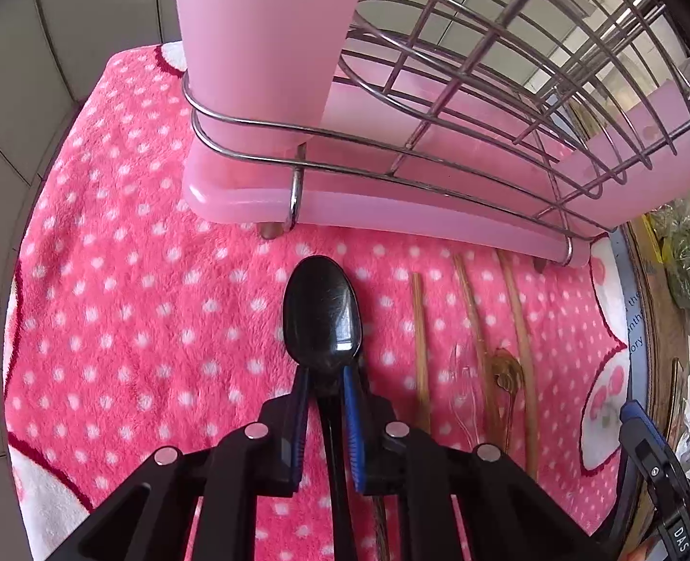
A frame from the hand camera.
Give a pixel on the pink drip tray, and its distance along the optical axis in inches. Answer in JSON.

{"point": [353, 208], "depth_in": 4.7}

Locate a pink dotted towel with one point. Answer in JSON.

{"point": [137, 311]}

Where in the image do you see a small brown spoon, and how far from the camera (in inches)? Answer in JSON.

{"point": [504, 371], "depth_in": 6.0}

